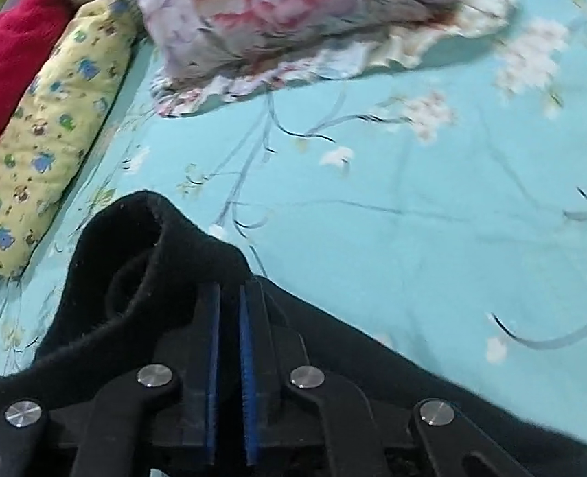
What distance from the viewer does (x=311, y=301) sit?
27.6 cm

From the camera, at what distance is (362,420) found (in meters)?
0.07

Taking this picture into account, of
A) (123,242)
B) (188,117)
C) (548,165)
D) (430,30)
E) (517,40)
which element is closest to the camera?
(123,242)

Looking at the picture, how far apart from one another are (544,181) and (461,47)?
131 millimetres

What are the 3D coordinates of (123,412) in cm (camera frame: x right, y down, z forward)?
(-3.0, 3.3, 6.9)

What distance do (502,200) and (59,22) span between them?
717 mm

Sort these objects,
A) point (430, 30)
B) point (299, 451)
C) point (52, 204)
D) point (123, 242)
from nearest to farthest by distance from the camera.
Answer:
point (299, 451) → point (123, 242) → point (430, 30) → point (52, 204)

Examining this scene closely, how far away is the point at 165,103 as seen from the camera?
0.52 metres

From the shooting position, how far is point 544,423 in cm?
15.8

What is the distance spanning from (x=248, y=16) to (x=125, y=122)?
1.000 ft

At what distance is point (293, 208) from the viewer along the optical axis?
320 mm

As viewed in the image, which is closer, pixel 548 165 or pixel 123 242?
pixel 123 242

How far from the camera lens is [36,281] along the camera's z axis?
52.4cm

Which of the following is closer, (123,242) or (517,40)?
(123,242)

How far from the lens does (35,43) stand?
0.55 meters

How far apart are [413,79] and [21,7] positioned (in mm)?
674

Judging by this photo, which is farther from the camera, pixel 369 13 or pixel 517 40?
pixel 369 13

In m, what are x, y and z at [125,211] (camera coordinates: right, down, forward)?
(-0.052, -0.008, 0.123)

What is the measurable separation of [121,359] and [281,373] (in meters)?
0.05

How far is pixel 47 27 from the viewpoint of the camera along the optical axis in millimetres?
561

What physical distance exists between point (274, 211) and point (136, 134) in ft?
1.04

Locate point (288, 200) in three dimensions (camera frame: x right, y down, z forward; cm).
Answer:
(-0.4, -3.0, 32.6)

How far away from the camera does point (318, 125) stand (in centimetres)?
34.1
